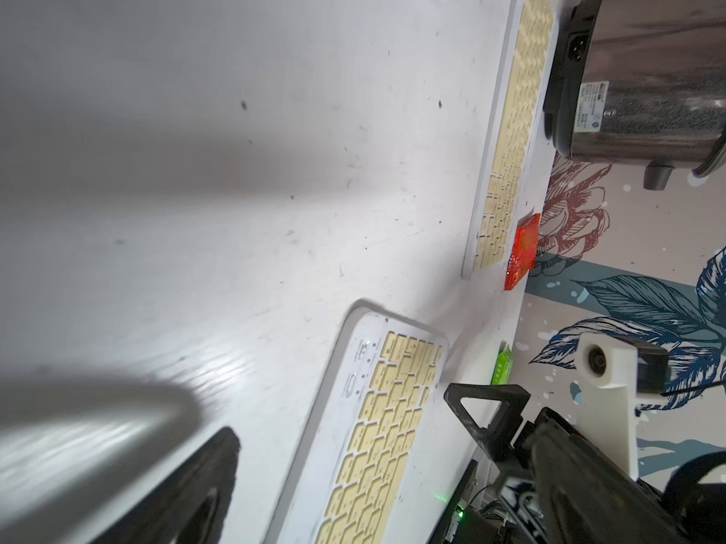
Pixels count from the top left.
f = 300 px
**how far away is the surface at (199,431) from the camera in this shot
Answer in cm. Just the number.**
10.1

**Range to the surface at (511,395) in cm? Just the number.**
26.2

**How far apart are the surface at (511,395) and the surface at (333,361) in real space, point to point in cm? Just the number.**
19.6

**Quick one: depth of the surface at (327,116) in cm? Just the number.**
10.7

**i need the depth for the surface at (681,31)
Answer in cm. Just the number.**
26.2

**How far off is the surface at (333,361) from whoever took this picture in cm? Just the number.**
14.5

